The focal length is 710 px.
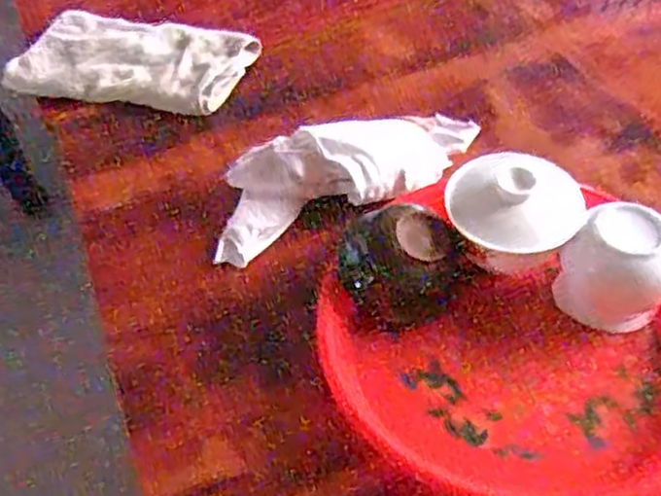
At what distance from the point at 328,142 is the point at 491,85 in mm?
195

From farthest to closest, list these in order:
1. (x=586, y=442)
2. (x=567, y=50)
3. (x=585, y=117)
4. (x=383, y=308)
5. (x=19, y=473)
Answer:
(x=19, y=473)
(x=567, y=50)
(x=585, y=117)
(x=383, y=308)
(x=586, y=442)

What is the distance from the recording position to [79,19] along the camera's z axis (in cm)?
77.4

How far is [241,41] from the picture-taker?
69.5cm

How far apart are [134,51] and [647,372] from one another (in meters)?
0.547

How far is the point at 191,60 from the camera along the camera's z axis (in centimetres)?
67.4

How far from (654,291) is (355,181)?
22.5cm

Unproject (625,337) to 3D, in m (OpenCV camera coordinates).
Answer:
(0.195, 0.059, 0.465)

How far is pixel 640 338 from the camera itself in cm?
46.1

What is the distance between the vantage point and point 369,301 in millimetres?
488

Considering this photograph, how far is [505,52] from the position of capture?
676 mm

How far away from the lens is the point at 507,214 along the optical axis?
45.1cm

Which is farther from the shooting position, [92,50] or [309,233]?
[92,50]

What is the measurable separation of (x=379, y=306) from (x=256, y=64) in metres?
0.316

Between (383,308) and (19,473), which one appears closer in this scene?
(383,308)

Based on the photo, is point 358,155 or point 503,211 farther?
point 358,155

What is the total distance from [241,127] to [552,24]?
33.1 centimetres

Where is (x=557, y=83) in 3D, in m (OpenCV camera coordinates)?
(0.205, -0.149, 0.638)

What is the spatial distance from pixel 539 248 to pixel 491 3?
0.383m

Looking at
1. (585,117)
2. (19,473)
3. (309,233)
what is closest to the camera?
(309,233)

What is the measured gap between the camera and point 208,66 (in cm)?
66.7

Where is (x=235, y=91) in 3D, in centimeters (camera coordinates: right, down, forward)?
(-9.1, -14.9, 67.5)

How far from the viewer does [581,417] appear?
43.2 centimetres
